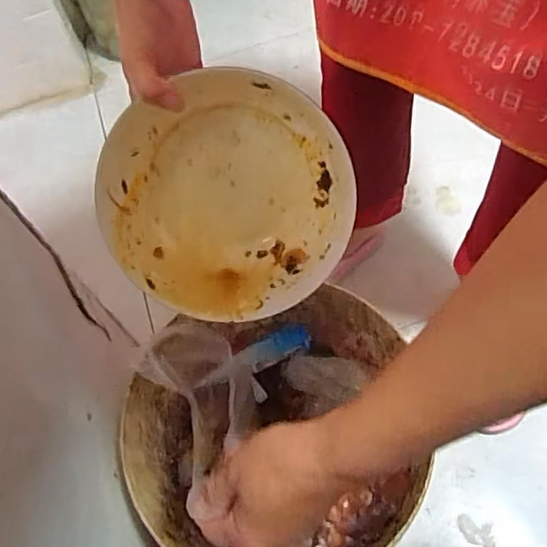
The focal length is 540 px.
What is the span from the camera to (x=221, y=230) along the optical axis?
20.03 inches

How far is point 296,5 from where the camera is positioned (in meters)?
1.562

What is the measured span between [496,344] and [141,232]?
344 mm

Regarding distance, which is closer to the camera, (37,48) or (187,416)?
(187,416)

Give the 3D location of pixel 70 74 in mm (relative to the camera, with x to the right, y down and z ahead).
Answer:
(-502, -492, 1339)

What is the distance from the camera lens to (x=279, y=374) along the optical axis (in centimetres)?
68.1

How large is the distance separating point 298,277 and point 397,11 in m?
0.288

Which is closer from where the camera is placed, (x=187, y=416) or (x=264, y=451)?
(x=264, y=451)

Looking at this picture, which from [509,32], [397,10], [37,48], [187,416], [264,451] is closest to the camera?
[264,451]

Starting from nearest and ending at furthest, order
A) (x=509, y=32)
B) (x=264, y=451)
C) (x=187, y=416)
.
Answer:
(x=264, y=451)
(x=509, y=32)
(x=187, y=416)

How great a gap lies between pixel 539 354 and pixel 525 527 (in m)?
0.711

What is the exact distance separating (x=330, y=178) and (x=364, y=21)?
20.6cm

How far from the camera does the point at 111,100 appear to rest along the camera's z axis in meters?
1.341

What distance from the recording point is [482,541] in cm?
77.3

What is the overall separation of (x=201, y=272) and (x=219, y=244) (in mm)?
32

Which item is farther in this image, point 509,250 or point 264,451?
point 264,451

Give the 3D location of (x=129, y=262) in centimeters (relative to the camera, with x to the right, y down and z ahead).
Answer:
(-12.0, -1.0, 45.3)

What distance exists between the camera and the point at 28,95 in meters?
1.279

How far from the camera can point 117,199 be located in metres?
0.452

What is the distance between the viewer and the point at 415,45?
1.800ft

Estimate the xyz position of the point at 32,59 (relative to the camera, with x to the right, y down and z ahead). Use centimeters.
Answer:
(-56.6, -50.3, 127.2)

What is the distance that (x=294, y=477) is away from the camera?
298mm

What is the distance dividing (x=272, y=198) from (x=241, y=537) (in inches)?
11.30
